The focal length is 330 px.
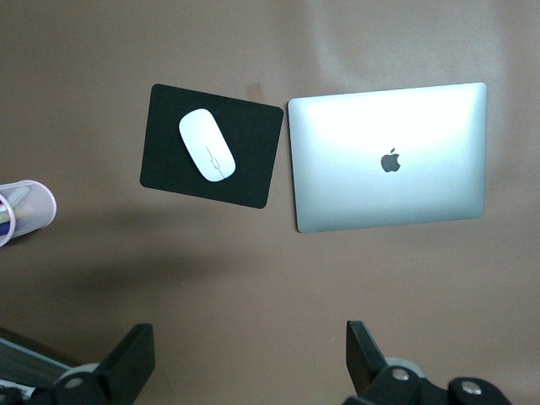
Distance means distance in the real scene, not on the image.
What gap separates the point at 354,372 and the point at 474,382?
48mm

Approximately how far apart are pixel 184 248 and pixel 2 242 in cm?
24.4

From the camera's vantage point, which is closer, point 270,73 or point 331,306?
point 270,73

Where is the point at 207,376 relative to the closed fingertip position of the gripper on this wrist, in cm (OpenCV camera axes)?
(-10.8, 24.7, 42.4)

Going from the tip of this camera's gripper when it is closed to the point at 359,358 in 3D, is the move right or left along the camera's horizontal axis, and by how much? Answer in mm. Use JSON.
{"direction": "right", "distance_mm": 44}

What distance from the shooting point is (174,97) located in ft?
1.638

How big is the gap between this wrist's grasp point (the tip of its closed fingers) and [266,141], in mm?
383

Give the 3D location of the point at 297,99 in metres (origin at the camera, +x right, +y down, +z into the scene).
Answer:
(0.037, -0.161, 0.494)

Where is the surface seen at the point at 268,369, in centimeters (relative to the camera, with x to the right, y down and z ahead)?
(-0.7, 29.3, 58.5)

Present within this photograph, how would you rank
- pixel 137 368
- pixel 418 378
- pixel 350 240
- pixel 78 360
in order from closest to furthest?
pixel 418 378 < pixel 137 368 < pixel 350 240 < pixel 78 360

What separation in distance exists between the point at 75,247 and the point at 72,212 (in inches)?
2.39

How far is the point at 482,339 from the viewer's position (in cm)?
57.1

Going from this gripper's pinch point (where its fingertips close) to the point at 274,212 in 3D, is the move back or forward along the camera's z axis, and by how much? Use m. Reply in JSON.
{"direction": "forward", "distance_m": 0.368}

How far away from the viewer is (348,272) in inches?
21.65

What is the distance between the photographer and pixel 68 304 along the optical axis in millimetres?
564

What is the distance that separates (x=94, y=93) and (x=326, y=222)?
0.414 m

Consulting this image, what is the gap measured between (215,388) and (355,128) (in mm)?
516

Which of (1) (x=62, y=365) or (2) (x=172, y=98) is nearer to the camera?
(2) (x=172, y=98)

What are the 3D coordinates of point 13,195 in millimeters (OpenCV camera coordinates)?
(-371, -15, 463)

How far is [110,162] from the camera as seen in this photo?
0.519 meters

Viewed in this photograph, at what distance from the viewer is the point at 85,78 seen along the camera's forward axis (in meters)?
0.495

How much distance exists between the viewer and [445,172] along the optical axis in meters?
0.514

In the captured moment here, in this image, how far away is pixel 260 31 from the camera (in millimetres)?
482

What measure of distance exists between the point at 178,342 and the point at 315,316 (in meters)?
0.247

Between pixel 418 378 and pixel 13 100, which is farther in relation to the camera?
pixel 13 100

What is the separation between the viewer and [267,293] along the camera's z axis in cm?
55.8

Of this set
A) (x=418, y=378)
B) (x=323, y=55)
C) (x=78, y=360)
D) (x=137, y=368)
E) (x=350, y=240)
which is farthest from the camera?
(x=78, y=360)
